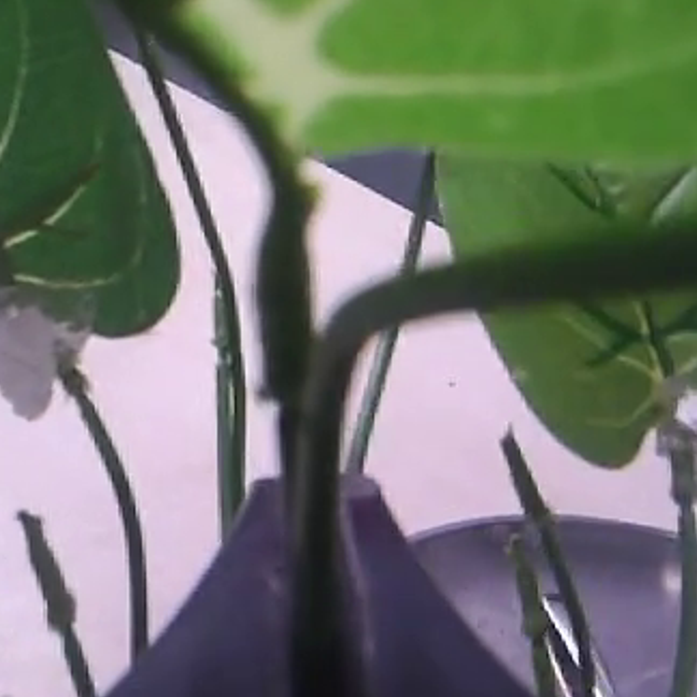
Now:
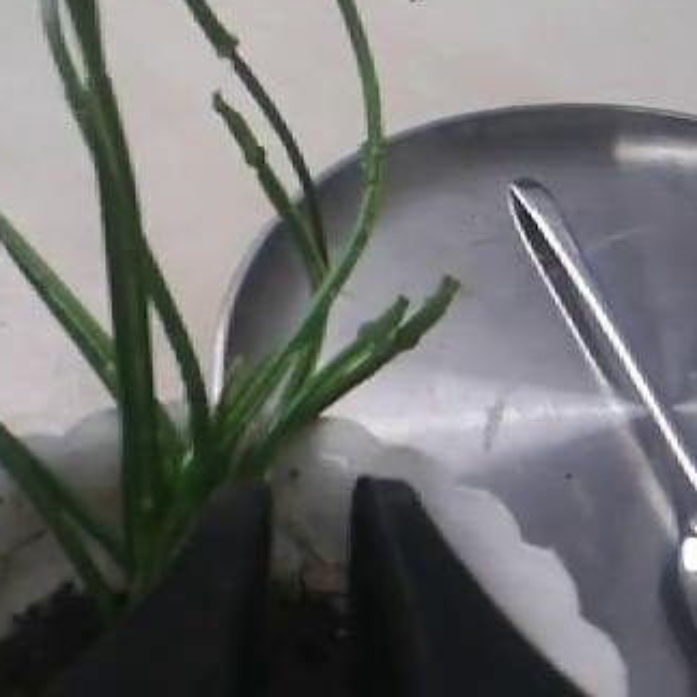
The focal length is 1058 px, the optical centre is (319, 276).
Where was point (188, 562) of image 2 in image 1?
on the gripper
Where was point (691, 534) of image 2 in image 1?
out of view
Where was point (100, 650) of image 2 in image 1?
on the gripper
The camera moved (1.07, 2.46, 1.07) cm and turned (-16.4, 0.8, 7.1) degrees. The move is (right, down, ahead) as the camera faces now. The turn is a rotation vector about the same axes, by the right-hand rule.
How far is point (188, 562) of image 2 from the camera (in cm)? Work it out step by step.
In image 1: it moves with the camera, so can't triangulate
Depth by eye ≈ 9.5 cm
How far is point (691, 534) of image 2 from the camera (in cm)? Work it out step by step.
In image 1: out of view, so can't triangulate
Depth by eye ≈ 26.6 cm
